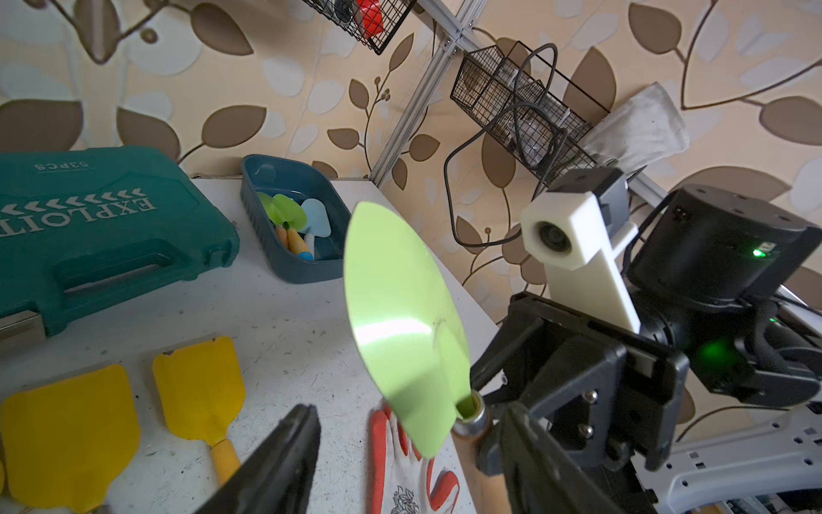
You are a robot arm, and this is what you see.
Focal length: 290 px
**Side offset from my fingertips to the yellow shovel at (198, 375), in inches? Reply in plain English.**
Relative to the jaws, the side-to-side position of the yellow shovel at (198, 375) is 8.5 inches left.

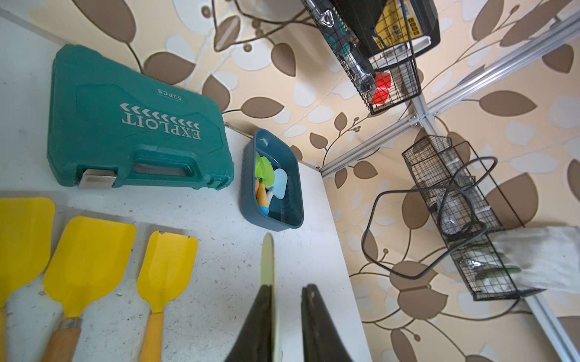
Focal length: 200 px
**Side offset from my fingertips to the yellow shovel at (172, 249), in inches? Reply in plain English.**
Relative to the jaws, the side-to-side position of the yellow shovel at (172, 249) is 6.9 inches left.

